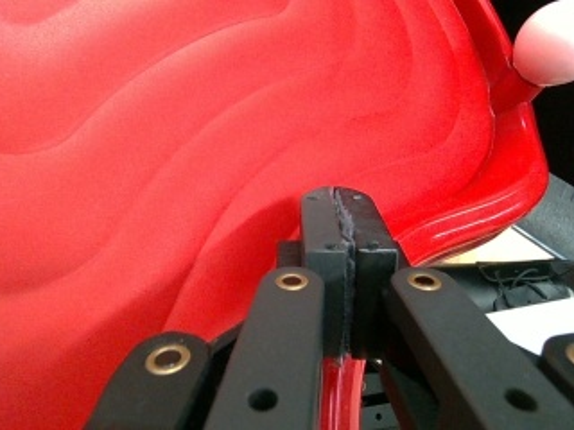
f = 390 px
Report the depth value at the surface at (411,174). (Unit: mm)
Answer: 138 millimeters
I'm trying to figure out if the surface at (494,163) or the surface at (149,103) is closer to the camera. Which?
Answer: the surface at (149,103)
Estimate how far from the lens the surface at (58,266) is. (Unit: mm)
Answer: 79 millimeters
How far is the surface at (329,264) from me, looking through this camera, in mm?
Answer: 78 millimeters
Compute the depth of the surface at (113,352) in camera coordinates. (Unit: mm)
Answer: 83 millimeters
